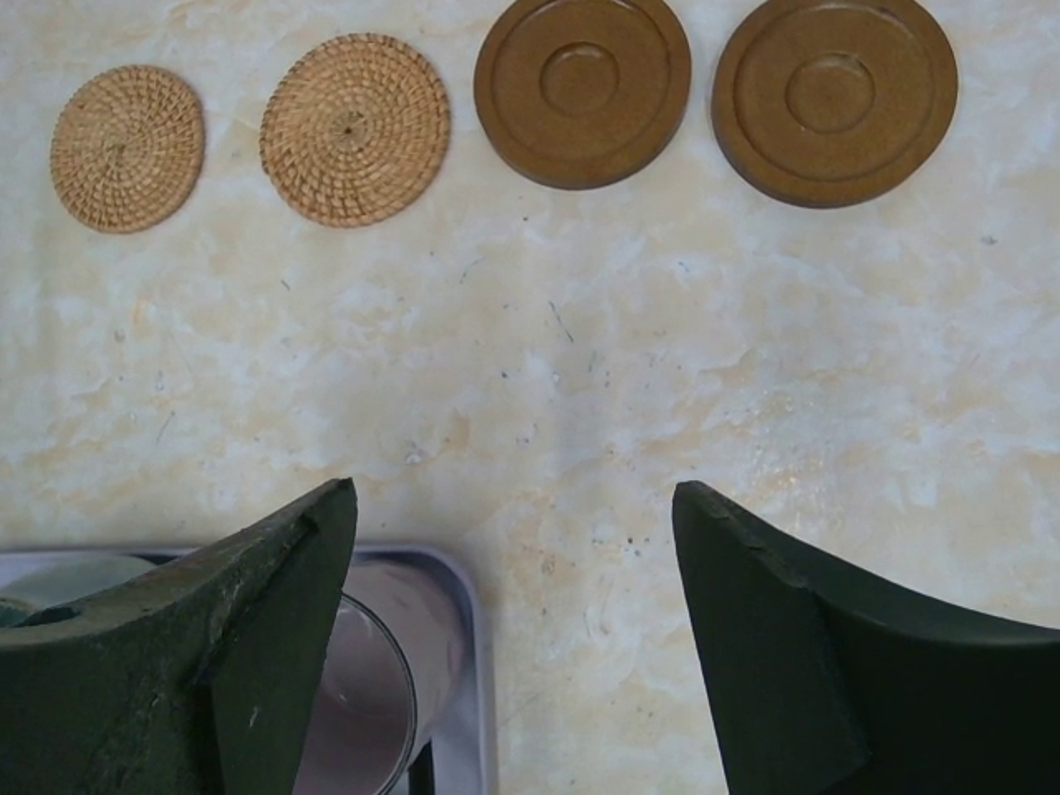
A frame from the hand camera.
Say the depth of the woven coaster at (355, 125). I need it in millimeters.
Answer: 346 mm
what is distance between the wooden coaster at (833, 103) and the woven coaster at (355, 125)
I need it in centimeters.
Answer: 24.3 cm
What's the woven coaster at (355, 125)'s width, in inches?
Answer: 4.2 in
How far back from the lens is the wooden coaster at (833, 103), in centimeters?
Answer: 30.8 cm
